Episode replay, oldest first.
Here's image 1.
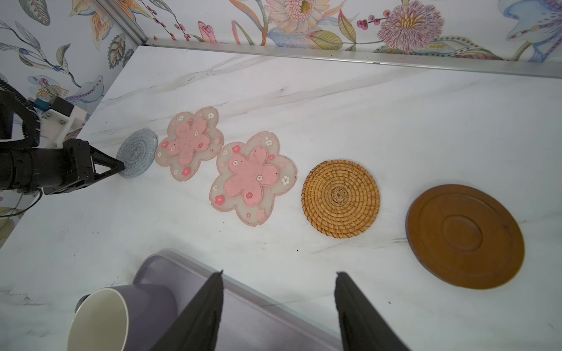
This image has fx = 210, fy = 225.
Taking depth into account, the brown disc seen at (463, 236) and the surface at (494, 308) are 0.069 metres apart.
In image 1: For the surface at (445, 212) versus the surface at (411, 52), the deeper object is the surface at (411, 52).
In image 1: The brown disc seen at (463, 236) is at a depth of 0.247 metres.
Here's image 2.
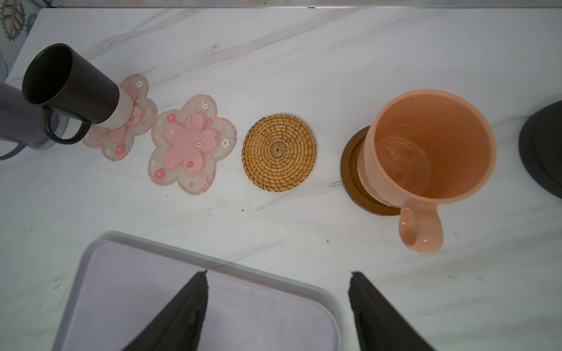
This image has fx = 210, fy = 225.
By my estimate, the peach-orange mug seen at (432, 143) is 0.222 metres from the camera.
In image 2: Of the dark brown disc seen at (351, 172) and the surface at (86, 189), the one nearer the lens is the dark brown disc seen at (351, 172).
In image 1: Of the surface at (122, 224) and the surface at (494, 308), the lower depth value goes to the surface at (494, 308).
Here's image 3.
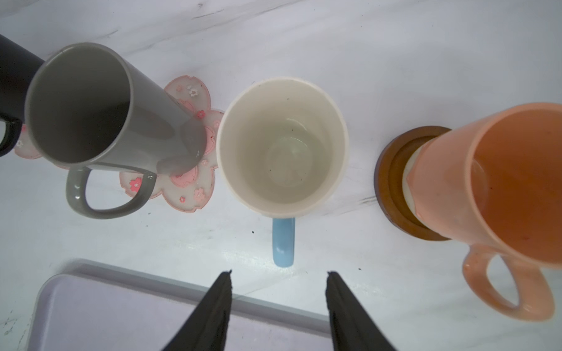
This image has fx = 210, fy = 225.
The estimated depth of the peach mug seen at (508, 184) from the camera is 0.183 metres.
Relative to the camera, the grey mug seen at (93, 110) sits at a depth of 0.167 metres.
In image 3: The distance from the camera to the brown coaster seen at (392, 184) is 0.216 metres.
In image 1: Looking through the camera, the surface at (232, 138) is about 0.393 metres away.
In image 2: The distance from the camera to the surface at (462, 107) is 0.168 metres.
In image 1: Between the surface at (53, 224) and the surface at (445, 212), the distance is 0.716 metres.
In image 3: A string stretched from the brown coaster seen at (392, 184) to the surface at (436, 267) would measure 0.091 metres.
